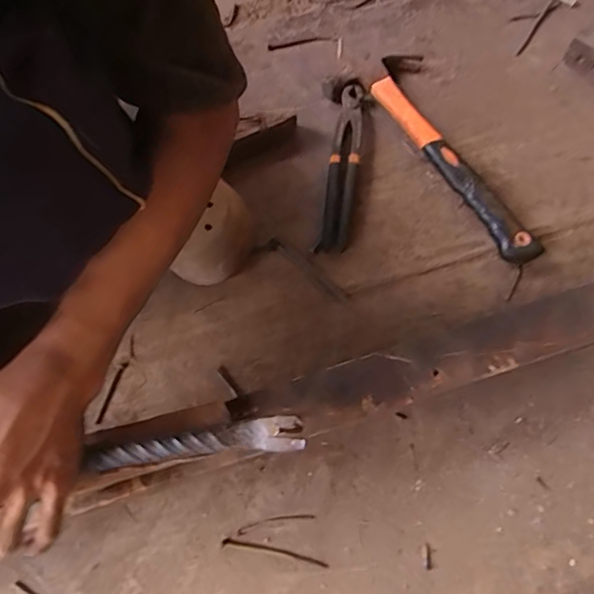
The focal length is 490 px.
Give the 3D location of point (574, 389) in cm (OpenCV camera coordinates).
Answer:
(29.1, 9.7, 51.6)

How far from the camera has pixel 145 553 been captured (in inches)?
18.79

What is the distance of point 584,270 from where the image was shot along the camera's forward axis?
1.860 feet

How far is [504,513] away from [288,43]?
63.0cm

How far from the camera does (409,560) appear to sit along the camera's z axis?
0.472 m

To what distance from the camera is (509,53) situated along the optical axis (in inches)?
26.00

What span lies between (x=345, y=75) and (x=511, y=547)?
0.566 meters

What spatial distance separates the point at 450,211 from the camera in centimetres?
59.2

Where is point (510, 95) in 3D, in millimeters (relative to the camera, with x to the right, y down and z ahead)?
(278, -263, 642)

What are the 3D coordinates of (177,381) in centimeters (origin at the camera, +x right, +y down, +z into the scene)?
(-12.8, 9.1, 52.9)

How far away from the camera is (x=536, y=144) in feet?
2.010

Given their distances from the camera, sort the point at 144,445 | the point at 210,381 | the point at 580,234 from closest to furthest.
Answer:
1. the point at 144,445
2. the point at 210,381
3. the point at 580,234

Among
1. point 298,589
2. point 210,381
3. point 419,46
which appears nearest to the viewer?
point 298,589

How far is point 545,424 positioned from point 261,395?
0.999 ft

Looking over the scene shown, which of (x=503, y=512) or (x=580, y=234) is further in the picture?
(x=580, y=234)

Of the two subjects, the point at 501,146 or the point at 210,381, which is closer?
the point at 210,381

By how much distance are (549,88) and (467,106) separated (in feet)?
0.402

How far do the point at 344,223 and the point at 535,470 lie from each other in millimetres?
331

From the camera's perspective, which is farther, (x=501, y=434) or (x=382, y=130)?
(x=382, y=130)

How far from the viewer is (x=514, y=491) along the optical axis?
49.0 cm

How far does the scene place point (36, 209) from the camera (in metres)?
0.221

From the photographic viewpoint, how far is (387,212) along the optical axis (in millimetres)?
591

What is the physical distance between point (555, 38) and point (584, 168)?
0.203 m
